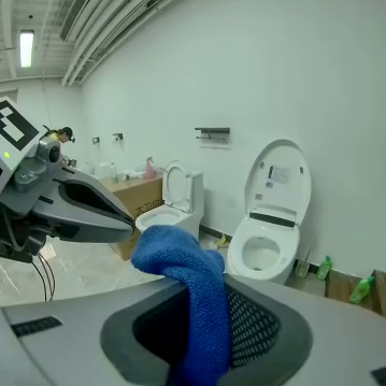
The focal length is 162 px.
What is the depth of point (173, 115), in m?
1.586
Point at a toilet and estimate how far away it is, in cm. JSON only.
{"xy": [265, 239], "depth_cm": 100.9}
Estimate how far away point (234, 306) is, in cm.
8.4
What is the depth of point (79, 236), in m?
0.133
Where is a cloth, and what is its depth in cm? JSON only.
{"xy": [196, 292], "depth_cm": 8.4}
